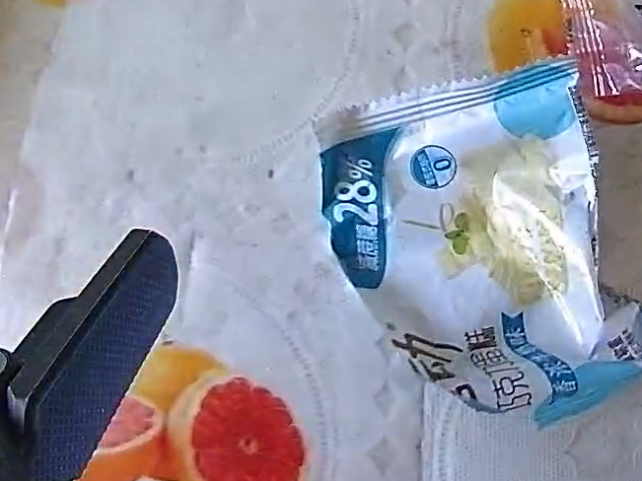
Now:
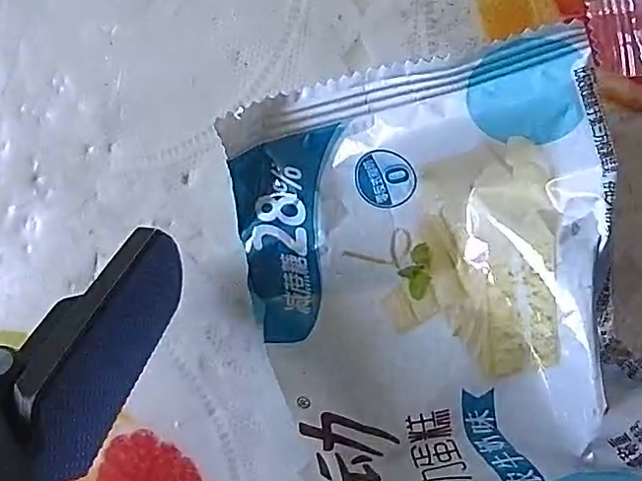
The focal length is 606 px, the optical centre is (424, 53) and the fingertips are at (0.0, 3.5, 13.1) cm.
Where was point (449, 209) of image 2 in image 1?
[480, 188]
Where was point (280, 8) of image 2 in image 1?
[341, 42]
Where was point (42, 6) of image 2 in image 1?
[127, 31]
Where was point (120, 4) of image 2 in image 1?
[204, 33]
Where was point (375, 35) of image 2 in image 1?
[416, 66]
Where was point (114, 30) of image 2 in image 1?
[201, 54]
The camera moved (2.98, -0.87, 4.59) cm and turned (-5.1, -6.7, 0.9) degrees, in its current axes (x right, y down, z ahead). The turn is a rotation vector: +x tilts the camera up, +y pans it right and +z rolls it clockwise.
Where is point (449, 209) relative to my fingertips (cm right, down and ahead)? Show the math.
In image 1: (480, 188)
Lens distortion: small
Without the rotation = (480, 188) rotated by (5.1, 6.7, -0.9) degrees = (553, 133)
Disparity in x = 553 - 449 = 104 px
Pixels from centre = 553 - 424 = 129 px
Depth = (focal length * move right - pixels from centre * move ahead) / disparity = (606 * 2.98 - 129 * 4.59) / 104 = (1805.88 - 592.11) / 104 = 1213.77 / 104 = 11.7 cm
Right of the camera = (x - centre x) * depth / focal length = (449 - 424) * 11.7 / 606 = 0.5 cm
Down from the camera = (y - centre y) * depth / focal length = (209 - 53) * 11.7 / 606 = 3.0 cm
From the fingertips = (right, down, depth) - fingertips = (0.5, 3.0, 11.7) - (0.0, 3.5, 13.1) = (0.5, -0.5, -1.4) cm
Between the fingers? yes
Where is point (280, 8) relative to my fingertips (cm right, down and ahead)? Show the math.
In image 1: (341, 42)
Lens distortion: small
Without the rotation = (341, 42) rotated by (5.1, 6.7, -0.9) degrees = (412, -11)
Disparity in x = 412 - 280 = 132 px
Pixels from centre = 412 - 424 = -12 px
Depth = (focal length * move right - pixels from centre * move ahead) / disparity = (606 * 2.98 - (-12) * 4.59) / 132 = (1805.88 - (-55.08)) / 132 = 1860.96 / 132 = 14.1 cm
Right of the camera = (x - centre x) * depth / focal length = (280 - 424) * 14.1 / 606 = -3.4 cm
Down from the camera = (y - centre y) * depth / focal length = (8 - 53) * 14.1 / 606 = -1.0 cm
From the fingertips = (right, down, depth) - fingertips = (-3.4, -1.0, 14.1) - (0.0, 3.5, 13.1) = (-3.4, -4.5, 1.0) cm
Between the fingers? no
